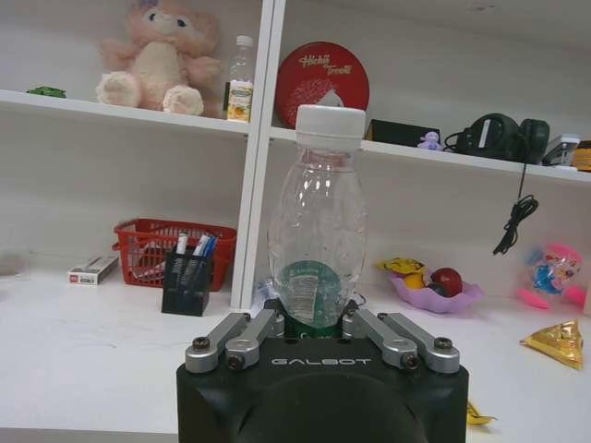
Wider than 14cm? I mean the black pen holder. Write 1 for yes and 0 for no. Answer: 0
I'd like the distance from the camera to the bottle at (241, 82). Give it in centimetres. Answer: 67.0cm.
